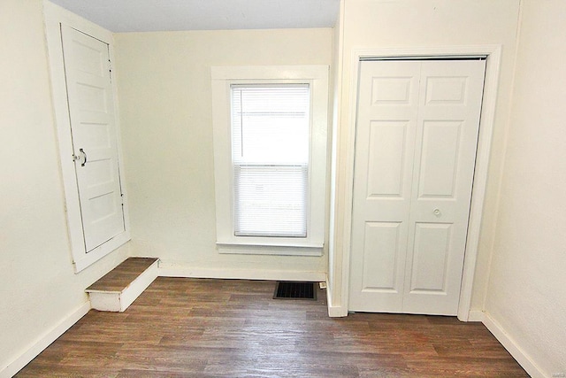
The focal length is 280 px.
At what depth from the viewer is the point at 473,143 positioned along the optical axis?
2.05 meters

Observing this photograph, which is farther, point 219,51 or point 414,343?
point 219,51

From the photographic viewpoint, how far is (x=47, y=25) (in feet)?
6.41

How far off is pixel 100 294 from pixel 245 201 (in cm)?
147

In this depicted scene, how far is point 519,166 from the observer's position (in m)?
1.90

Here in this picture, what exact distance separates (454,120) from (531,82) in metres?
0.47

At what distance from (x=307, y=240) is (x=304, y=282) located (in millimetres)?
445

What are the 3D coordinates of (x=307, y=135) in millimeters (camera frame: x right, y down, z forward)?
(230, -502, 2660)

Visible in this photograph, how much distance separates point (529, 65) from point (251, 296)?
2747mm

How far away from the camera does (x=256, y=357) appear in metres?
1.89

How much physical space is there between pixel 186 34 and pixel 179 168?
1.24 metres

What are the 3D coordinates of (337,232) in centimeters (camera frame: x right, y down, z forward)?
(43, 35, 224)

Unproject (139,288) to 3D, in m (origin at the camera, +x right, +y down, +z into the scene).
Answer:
(-1.35, 0.93, 2.65)

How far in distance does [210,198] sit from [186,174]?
34 cm

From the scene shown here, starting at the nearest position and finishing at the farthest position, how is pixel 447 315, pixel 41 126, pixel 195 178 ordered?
pixel 41 126 → pixel 447 315 → pixel 195 178

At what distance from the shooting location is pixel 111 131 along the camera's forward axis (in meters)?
2.65

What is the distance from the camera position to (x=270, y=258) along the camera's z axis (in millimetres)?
2912

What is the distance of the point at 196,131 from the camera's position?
2.73 metres

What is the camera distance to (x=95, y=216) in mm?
2447

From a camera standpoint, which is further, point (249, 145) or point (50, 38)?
point (249, 145)

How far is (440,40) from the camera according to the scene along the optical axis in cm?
196

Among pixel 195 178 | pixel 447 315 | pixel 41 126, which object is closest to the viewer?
pixel 41 126
